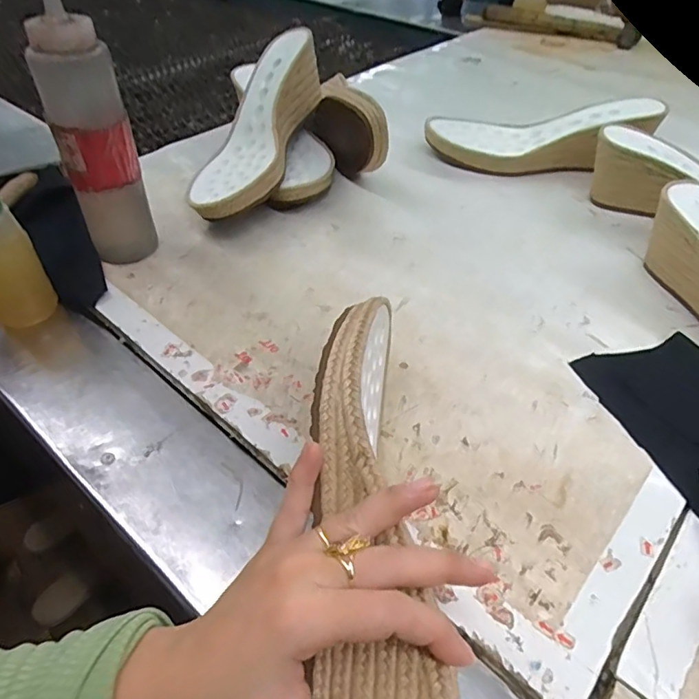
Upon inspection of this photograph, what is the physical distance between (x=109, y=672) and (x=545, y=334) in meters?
0.364

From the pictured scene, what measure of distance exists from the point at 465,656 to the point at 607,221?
1.548ft

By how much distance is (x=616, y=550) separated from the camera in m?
0.304

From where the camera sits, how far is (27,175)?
1.912ft

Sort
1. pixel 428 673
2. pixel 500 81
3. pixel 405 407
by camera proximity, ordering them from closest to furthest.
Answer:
pixel 428 673 < pixel 405 407 < pixel 500 81

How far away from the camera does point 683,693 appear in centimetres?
25.2

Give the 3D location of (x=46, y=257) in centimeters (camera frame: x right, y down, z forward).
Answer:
(-27.6, -8.4, 47.7)

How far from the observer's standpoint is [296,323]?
16.92 inches

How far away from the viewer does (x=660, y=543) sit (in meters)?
0.307

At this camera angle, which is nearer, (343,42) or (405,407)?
(405,407)

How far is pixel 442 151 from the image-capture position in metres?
0.620

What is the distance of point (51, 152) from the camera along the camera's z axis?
691 millimetres

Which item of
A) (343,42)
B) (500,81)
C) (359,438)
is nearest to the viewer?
(359,438)

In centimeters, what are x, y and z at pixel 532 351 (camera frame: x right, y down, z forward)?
(14.4, 0.1, 41.3)

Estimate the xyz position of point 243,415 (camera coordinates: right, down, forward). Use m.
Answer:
(-0.073, 0.046, 0.361)

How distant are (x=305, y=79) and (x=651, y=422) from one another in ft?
1.569

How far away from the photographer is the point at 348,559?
0.227 m

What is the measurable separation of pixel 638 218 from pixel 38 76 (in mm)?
554

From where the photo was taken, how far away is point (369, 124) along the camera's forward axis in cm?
50.8

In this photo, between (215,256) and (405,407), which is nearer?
(405,407)

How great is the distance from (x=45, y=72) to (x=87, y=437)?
261 mm

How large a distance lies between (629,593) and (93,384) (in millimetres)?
389

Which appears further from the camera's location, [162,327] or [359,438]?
[162,327]
